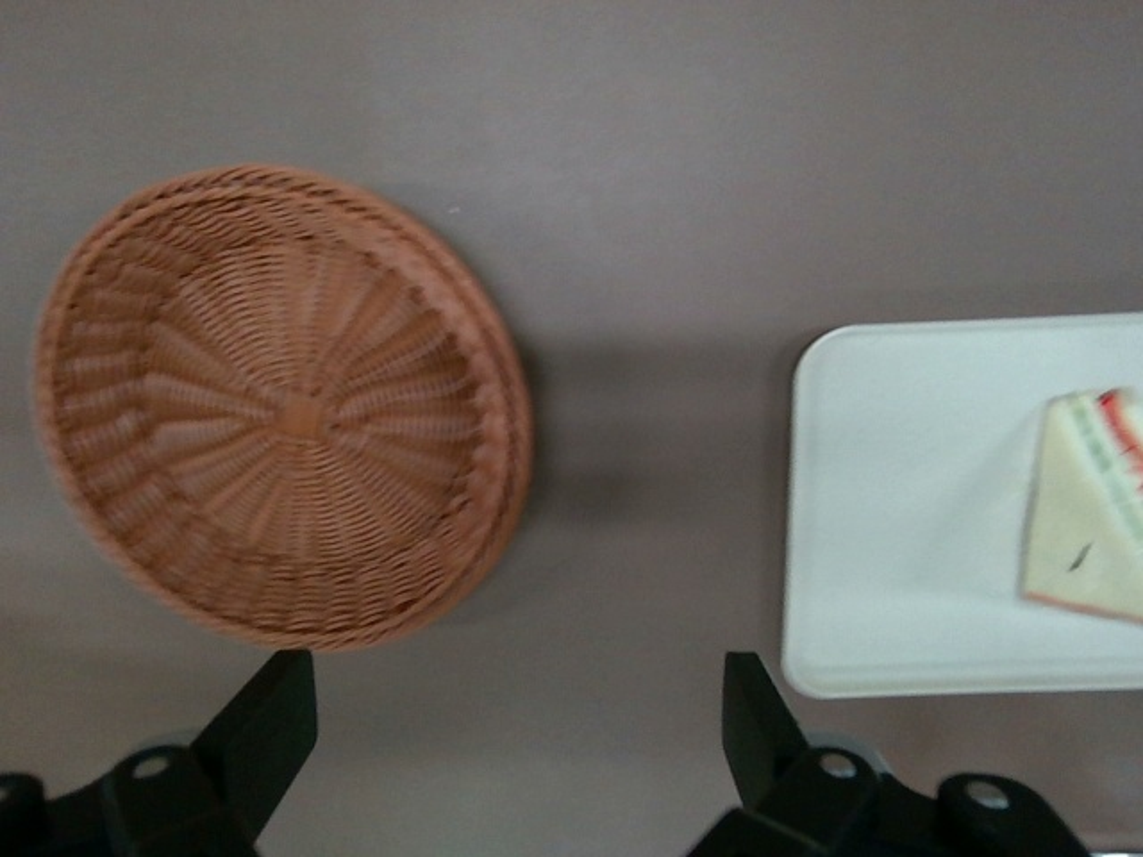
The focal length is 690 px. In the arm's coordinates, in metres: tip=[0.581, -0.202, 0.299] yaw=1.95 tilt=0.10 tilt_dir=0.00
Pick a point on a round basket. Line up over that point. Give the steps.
Round basket: pixel (283, 397)
Going straight down, the gripper lands at: (570, 403)
Gap right in the picture: about -0.185 m
Gap up in the picture: about 0.007 m
Picture right, in the arm's axes = (cos(yaw), sin(yaw)) = (cos(1.95), sin(1.95)) = (-0.370, 0.929)
Picture up, in the arm's axes = (-sin(yaw), cos(yaw)) = (-0.929, -0.370)
Move = gap right * picture right + gap up * picture up = -0.185 * (-0.370, 0.929) + 0.007 * (-0.929, -0.370) = (0.062, -0.174) m
Goal = tip + move = (0.581, -0.202) + (0.062, -0.174) = (0.643, -0.376) m
Length of the move = sqrt(0.062^2 + (-0.174)^2) = 0.185 m
Lined up already (within 0.02 m)? 0.185 >= 0.02, so no
